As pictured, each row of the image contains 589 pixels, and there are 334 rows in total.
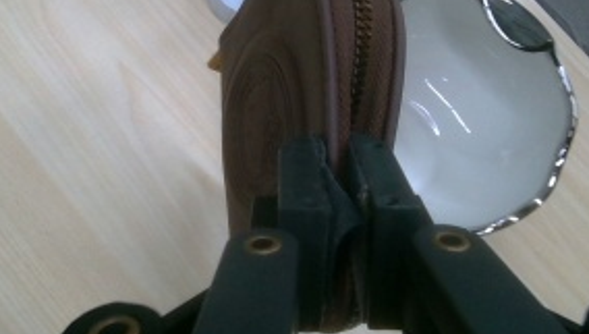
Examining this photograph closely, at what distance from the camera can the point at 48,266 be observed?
0.23 metres

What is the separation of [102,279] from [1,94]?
117 mm

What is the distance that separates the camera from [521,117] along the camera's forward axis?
0.24 metres

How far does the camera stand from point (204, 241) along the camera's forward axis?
0.25 meters

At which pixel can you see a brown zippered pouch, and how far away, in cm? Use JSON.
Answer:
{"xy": [307, 61], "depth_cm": 11.1}

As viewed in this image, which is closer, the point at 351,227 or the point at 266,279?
the point at 266,279

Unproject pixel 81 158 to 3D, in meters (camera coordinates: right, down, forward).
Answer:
(-0.117, -0.005, 0.247)

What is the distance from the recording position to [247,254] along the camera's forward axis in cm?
6.8

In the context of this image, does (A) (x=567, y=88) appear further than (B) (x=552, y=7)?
No

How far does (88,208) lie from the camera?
0.24 m

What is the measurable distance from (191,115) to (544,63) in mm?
194

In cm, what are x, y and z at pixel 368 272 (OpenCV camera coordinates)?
(1.3, 1.8, 8.0)

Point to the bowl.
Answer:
(475,125)

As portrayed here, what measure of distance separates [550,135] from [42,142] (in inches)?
10.56

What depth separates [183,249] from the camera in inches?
9.81

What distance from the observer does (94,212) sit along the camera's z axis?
0.24 metres

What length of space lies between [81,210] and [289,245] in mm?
204

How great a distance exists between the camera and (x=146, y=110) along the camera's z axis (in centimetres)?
26.6

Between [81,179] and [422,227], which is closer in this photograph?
[422,227]
